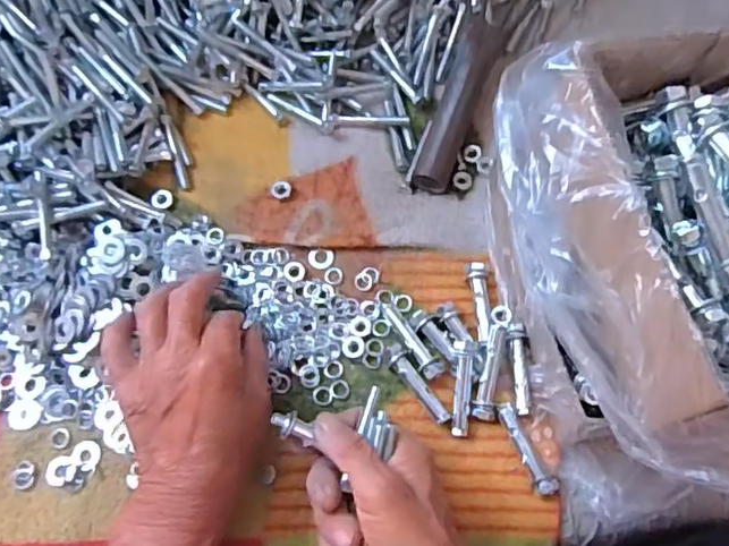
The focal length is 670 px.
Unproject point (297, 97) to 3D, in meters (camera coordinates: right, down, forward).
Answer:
(-0.048, -0.127, 0.485)

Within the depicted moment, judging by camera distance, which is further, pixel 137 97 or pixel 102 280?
pixel 137 97

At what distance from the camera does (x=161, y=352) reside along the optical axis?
36.7cm

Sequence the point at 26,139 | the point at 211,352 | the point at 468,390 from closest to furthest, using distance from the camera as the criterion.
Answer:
the point at 211,352, the point at 468,390, the point at 26,139

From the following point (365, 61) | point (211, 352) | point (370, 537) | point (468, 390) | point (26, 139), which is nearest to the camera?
point (370, 537)

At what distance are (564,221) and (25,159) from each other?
34.7 cm

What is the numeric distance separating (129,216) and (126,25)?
153mm

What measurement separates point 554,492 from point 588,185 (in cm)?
19.2

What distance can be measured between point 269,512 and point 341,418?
7.7cm

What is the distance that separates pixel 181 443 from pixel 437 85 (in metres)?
0.30

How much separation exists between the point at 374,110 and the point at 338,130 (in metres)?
0.03

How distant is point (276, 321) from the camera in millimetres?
425

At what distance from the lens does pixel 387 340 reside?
425mm

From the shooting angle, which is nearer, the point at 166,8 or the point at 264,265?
the point at 264,265

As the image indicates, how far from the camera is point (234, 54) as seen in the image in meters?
0.48

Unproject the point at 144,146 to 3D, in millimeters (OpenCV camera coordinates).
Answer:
(-150, -86, 461)

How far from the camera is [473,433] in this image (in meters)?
0.40

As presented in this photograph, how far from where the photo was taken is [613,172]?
279mm

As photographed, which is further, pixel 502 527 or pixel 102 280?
pixel 102 280

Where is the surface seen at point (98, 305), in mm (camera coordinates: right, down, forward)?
(-165, 20, 420)

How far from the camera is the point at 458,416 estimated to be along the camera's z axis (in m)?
0.40

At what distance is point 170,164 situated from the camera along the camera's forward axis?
1.563 feet

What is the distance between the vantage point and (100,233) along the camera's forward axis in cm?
43.9
